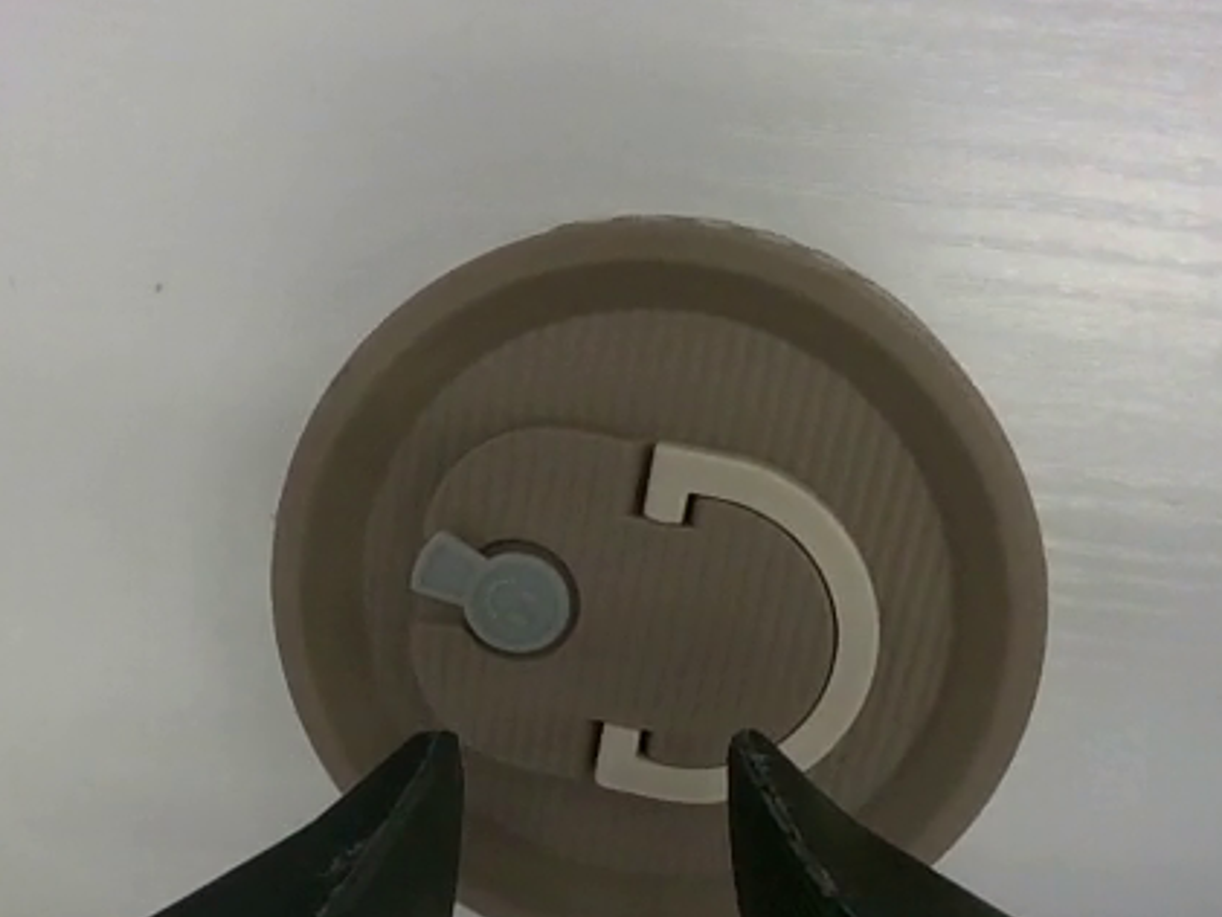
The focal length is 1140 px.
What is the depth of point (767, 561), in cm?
16.2
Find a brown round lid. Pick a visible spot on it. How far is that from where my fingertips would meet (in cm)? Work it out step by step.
Where the fingertips would meet: at (588, 766), depth ~ 14.9 cm
Brown round lid: at (654, 488), depth ~ 16.2 cm
Forward = object depth - fingertip depth = 16.2 - 14.9 = 1.3 cm
Right of the fingertips ~ 1.0 cm
Down from the fingertips ~ -3.8 cm
Total distance = sqrt(forward**2 + right**2 + down**2) = sqrt(1.3**2 + 1.0**2 + (-3.8)**2) = 4.1 cm
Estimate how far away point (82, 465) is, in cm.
19.4
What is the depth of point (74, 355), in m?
0.19
